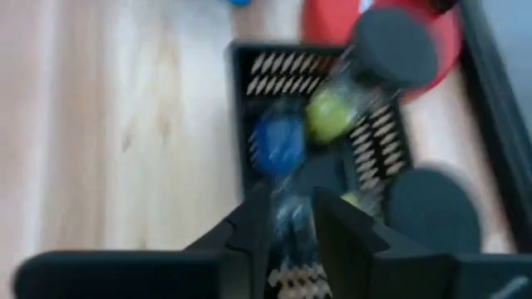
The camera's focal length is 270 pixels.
### Do I correct left or right to get aligned with the black round lid near (396, 46)?
right

### Should the arm shift up or down, in the image from its camera, to be aimed at the black round lid near (396, 46)?
up

